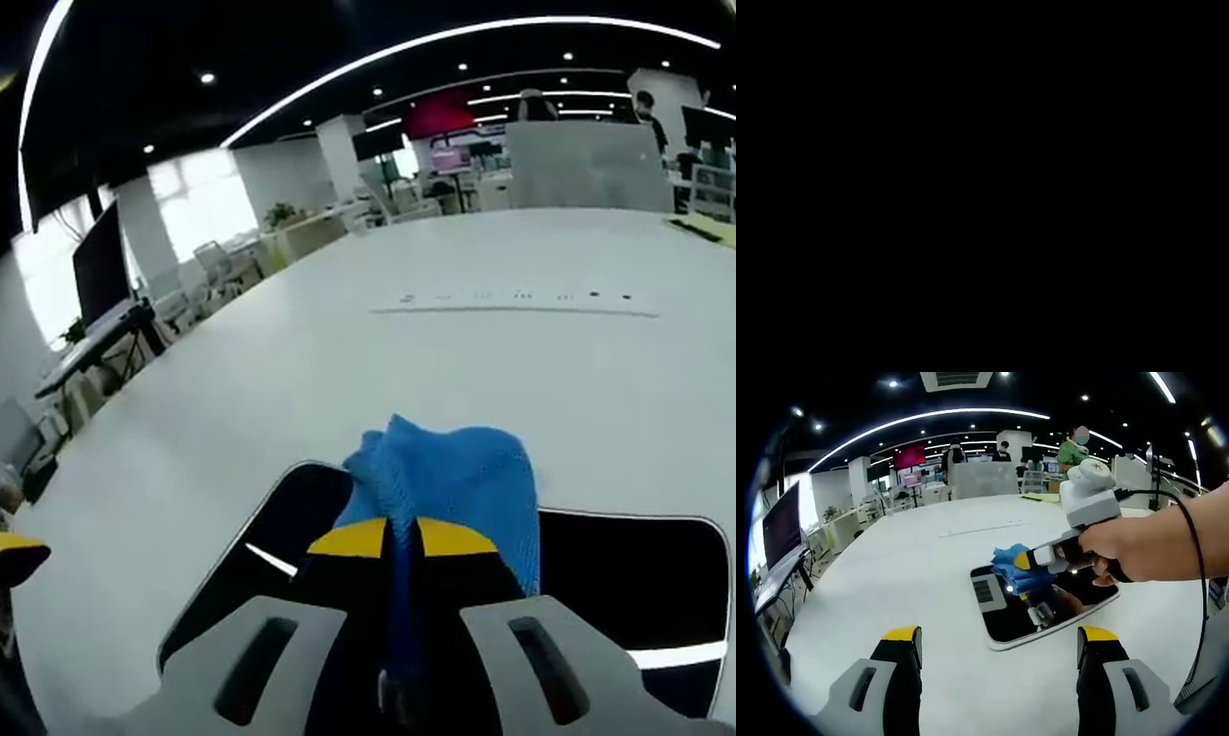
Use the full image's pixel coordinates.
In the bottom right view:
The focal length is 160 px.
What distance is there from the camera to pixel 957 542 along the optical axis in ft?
1.37

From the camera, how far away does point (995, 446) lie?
5126 millimetres

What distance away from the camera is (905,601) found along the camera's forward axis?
235 millimetres

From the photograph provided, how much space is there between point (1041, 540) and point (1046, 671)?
12.74 inches

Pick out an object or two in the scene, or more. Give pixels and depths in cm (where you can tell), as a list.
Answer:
- blue cleaning cloth [1015, 573]: 24.7 cm
- monitor [781, 527]
- white table [926, 561]: 34.3 cm
- dark rectangular mirror [1047, 611]

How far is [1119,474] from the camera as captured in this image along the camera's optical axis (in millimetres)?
720

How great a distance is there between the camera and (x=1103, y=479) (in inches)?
4.87

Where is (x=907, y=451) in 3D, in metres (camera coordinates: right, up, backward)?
(-1.541, 1.894, -2.079)

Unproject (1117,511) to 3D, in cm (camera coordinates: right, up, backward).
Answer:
(13.2, 4.9, -12.9)

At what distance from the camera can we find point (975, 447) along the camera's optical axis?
5.10 meters

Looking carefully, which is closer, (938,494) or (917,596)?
(917,596)

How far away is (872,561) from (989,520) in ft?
1.34

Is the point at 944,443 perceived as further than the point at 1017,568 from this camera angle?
Yes

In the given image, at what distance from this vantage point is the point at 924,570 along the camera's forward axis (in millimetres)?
315

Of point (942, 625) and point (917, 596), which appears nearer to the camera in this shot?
point (942, 625)

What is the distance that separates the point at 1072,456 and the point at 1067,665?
65.93 inches

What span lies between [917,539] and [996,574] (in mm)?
321

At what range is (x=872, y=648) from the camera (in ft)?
0.49
